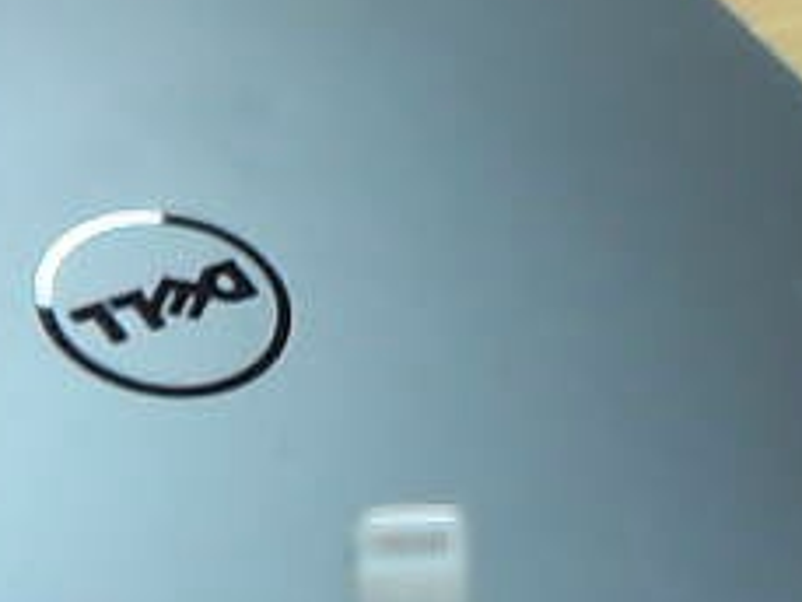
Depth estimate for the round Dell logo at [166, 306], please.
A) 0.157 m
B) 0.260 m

B)

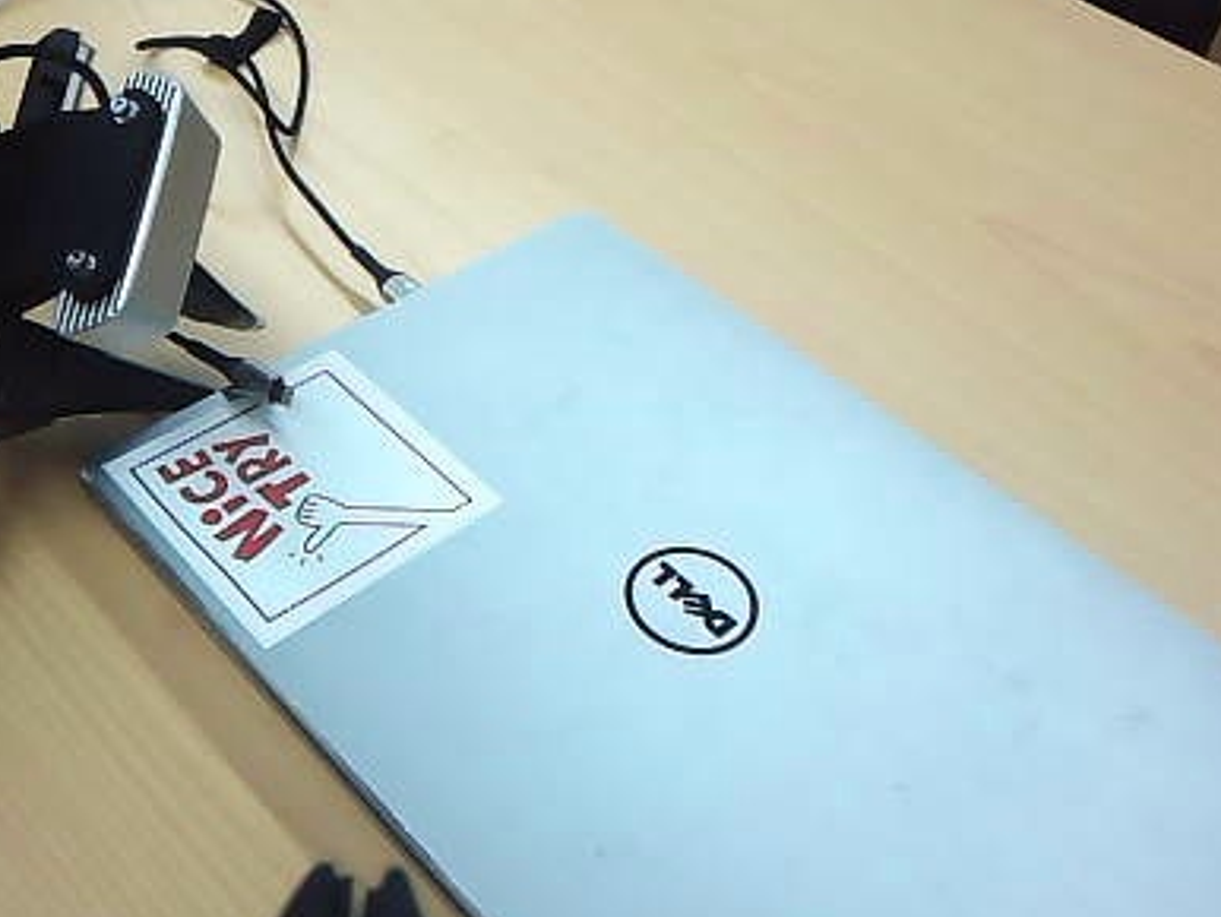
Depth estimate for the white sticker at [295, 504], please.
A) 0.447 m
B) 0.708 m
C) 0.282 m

A)

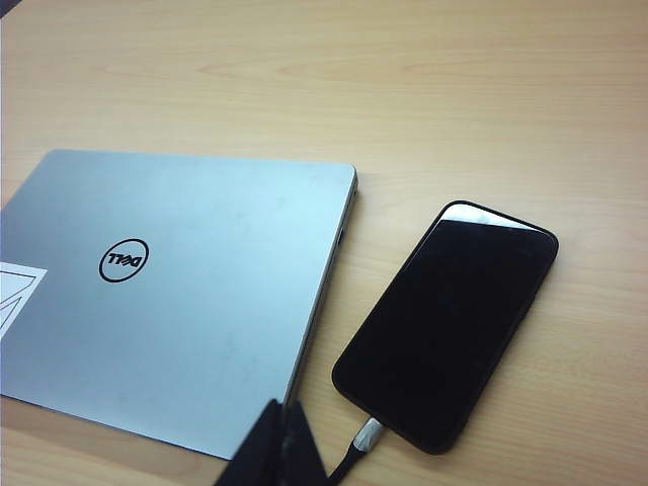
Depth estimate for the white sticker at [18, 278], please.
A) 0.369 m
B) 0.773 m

A)

